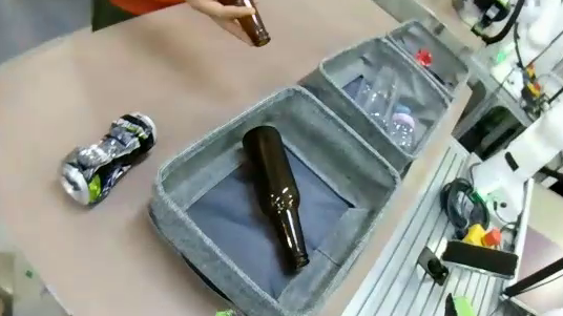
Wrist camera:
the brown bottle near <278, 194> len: 20 centimeters
